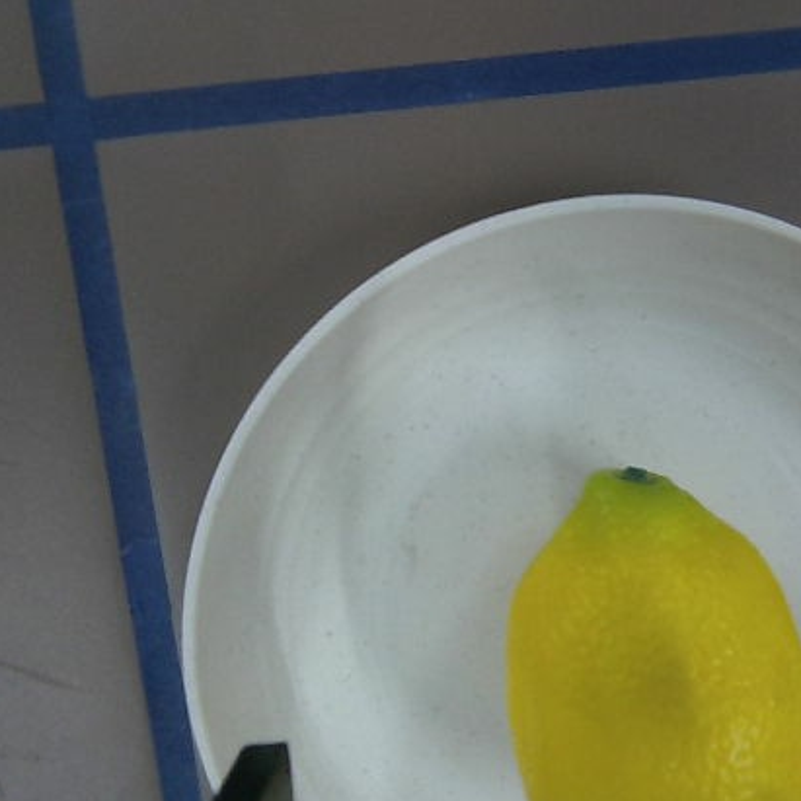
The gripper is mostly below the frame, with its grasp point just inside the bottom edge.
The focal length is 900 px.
Input: In this picture, the bowl at 700,343 is left of the gripper or right?
Output: Right.
Input: How deep is the bowl at 700,343 relative to the fingertips, in the gripper's pointing direction? Roughly is fine.
Output: 0.06m.
Input: Please tell me how far I should go up or down in the gripper's own frame to center on the bowl at 700,343. Roughly is fine.
Output: 0.07m up.
